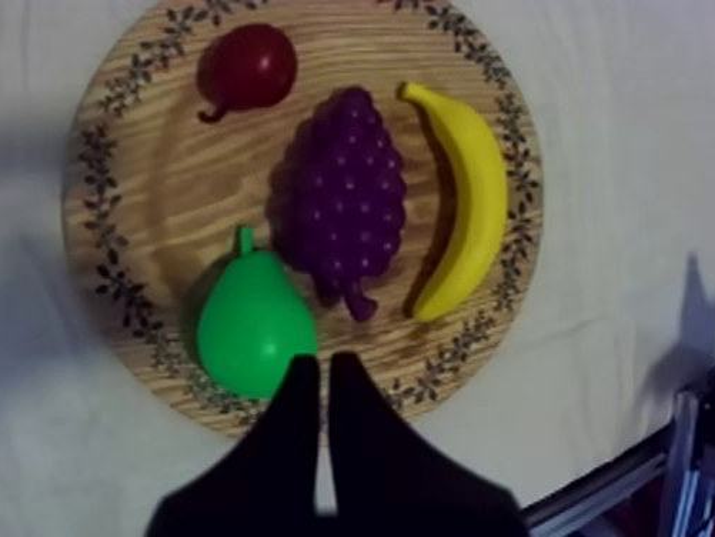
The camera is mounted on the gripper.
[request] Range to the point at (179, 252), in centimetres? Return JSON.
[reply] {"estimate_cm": 32.2}
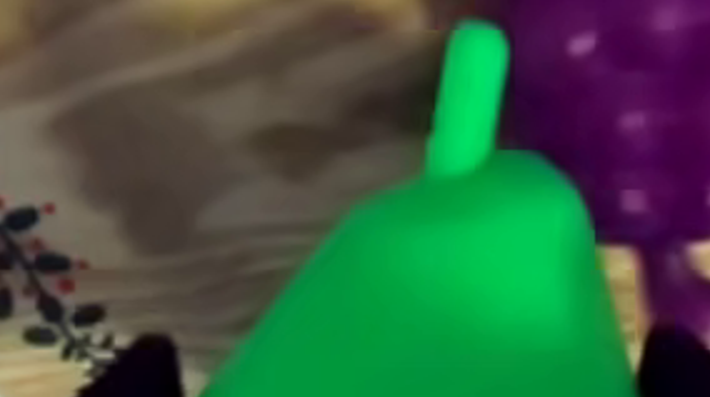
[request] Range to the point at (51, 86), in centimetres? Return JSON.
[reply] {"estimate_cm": 18.2}
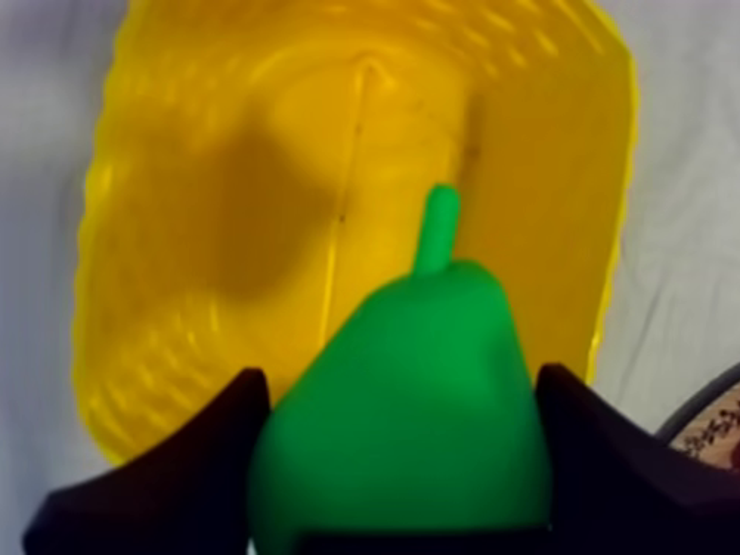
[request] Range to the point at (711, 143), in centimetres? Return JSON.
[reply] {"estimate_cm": 30.6}
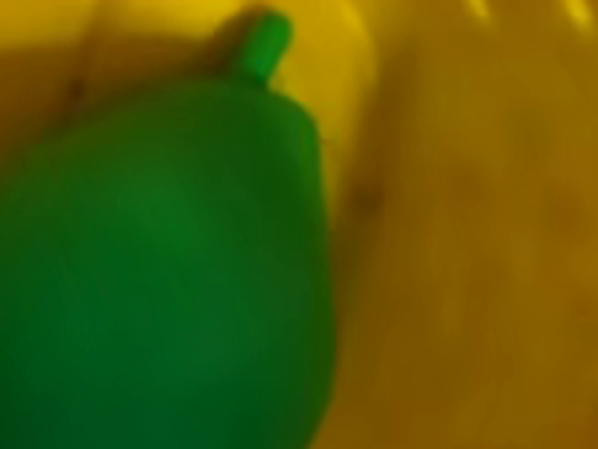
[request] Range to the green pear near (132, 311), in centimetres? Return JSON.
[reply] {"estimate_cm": 14.4}
